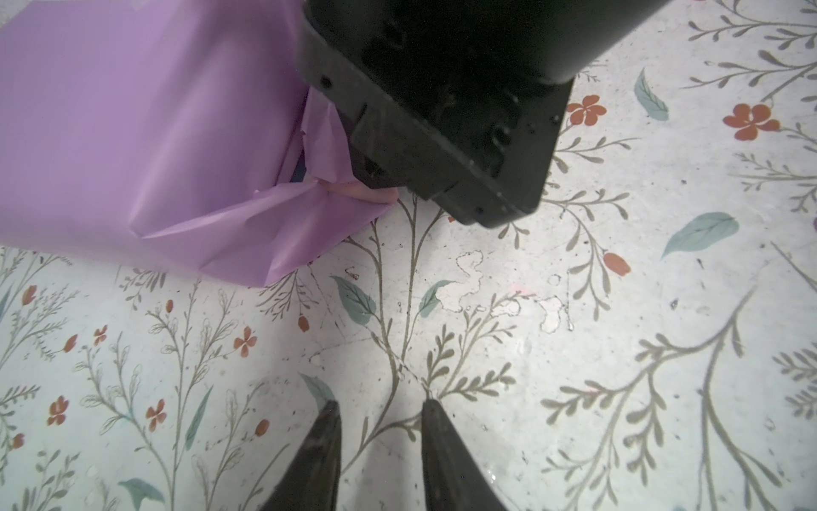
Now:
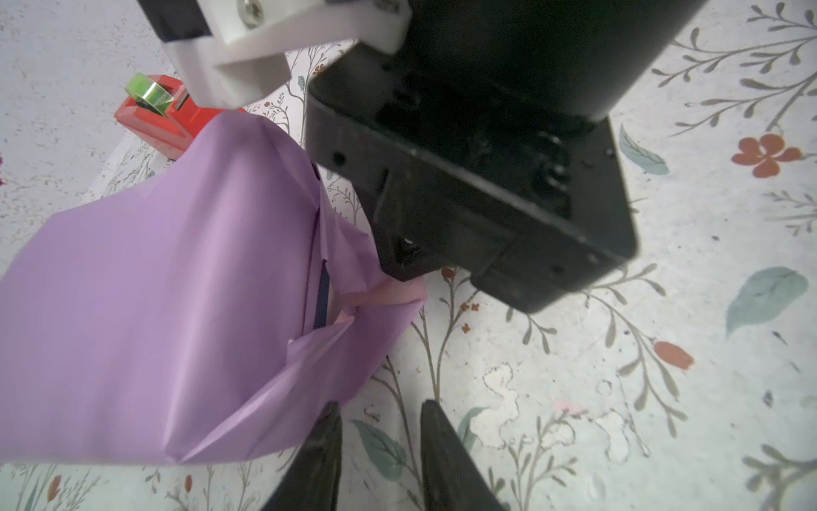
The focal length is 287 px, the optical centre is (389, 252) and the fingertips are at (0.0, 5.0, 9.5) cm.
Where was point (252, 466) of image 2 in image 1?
[234, 299]
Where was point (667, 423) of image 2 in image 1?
[594, 310]
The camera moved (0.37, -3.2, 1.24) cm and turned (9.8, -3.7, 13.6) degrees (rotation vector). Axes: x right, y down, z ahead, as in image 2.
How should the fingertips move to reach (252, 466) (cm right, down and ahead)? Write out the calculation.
Same point in image 1: (234, 299)
Lens distortion: small, but non-square pixels can throw off triangulation
Depth by eye ≈ 14.9 cm
Right of the camera ≈ -7.1 cm
Down from the camera ≈ 10.4 cm
Offset = (right, down, depth) − fingertips = (-7.1, 10.4, 14.9) − (0.0, 5.0, 9.5) = (-7.1, 5.4, 5.4) cm
Between the fingers? no
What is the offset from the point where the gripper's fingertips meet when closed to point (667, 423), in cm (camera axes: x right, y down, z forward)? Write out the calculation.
Same point in image 1: (594, 310)
Lens distortion: small
Without the rotation = (594, 310) rotated by (-9.8, 3.7, -13.6) degrees = (647, 309)
Shift in y = 309 − 423 = -114 px
Pixels from centre = 309 − 252 = 57 px
Depth = (focal length × move down − pixels from centre × move ahead) / shift = (287 × (-3.2) − 57 × 1.24) / (-114) = (-918.4 − 70.68) / (-114) = -989.08 / (-114) = 8.7 cm
Right of the camera ≈ 8.5 cm
Down from the camera ≈ 4.9 cm
Offset = (right, down, depth) − fingertips = (8.5, 4.9, 8.7) − (0.0, 5.0, 9.5) = (8.5, -0.1, -0.8) cm
Between the fingers? no
